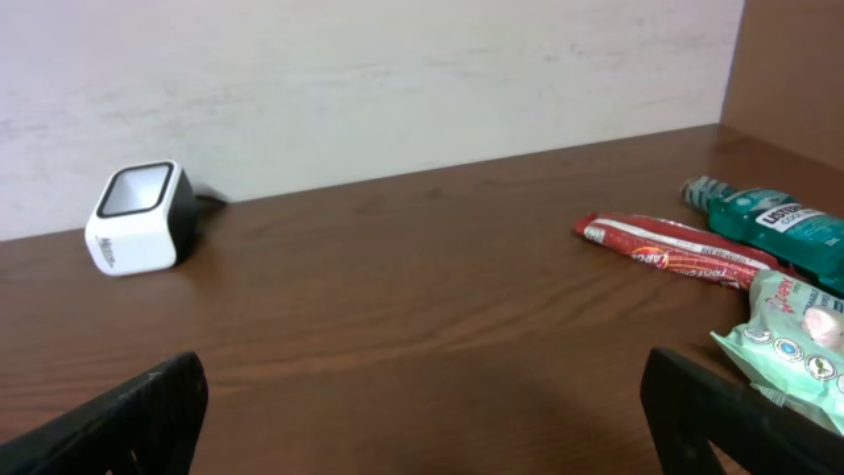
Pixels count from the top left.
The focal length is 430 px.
Measure how far the green packet near <793, 368> is from the gripper's fingertips.
The green packet near <793, 368> is 269 mm away.
Please report the left/right offset of the long red packet near <666, 244> from the gripper.
222 mm to the right, more or less.
What forward advance puts the fingertips level with the long red packet near <666, 244>?
About 275 mm along the axis.
